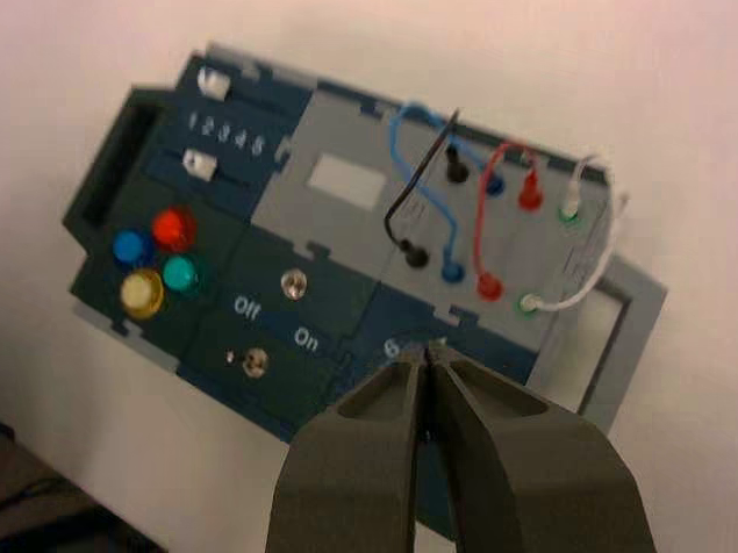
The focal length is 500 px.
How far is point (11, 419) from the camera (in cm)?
44.9
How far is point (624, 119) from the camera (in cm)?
34.8
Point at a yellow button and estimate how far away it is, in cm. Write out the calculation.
Location: (142, 291)
Opposite edges: (131, 272), (152, 315)
Apparent size = √((152 − 131)² + (315 − 272)²) = 48 px
Actual size ≈ 3.2 cm
Distance = focal length × actual size ÷ apparent size = 500 × 3.2 ÷ 48 = 33.3 cm
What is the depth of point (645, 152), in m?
0.339
